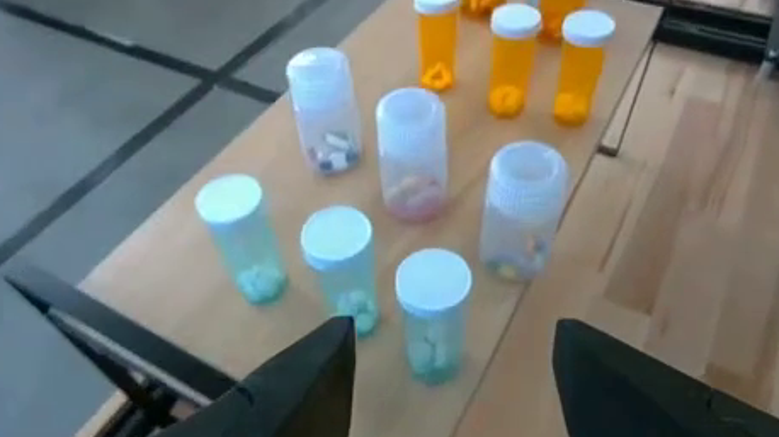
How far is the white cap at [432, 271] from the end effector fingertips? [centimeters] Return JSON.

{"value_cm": 8.4}

